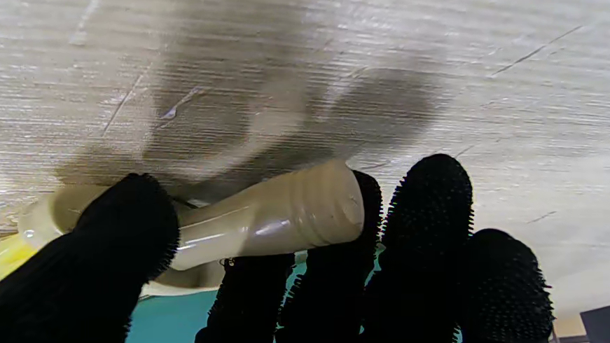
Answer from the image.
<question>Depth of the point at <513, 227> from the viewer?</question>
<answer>20.6 cm</answer>
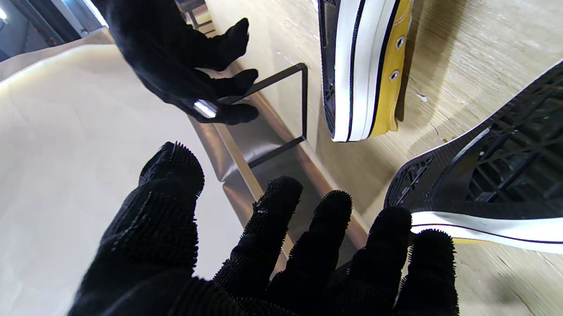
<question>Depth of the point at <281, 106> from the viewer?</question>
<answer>58.0 cm</answer>
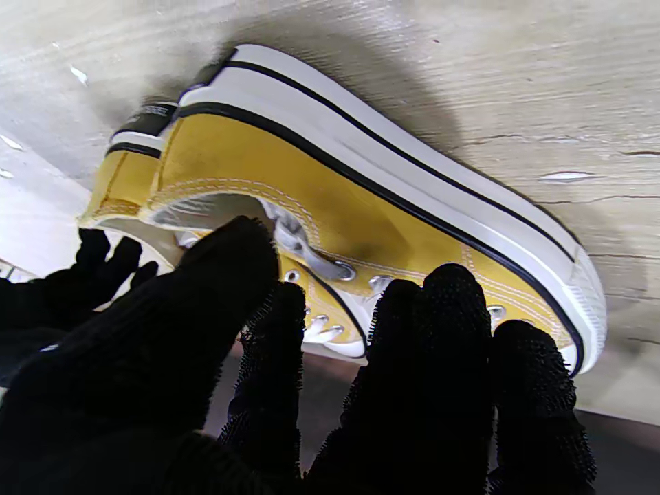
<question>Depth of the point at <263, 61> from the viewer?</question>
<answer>13.4 cm</answer>
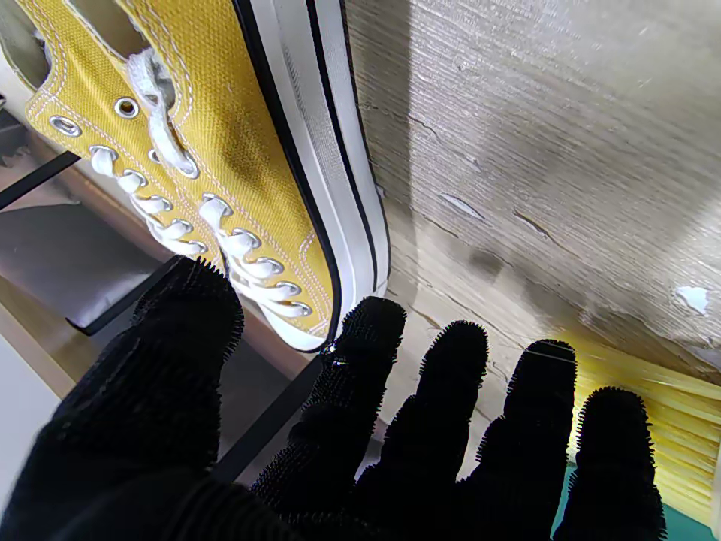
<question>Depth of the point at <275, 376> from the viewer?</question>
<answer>52.1 cm</answer>
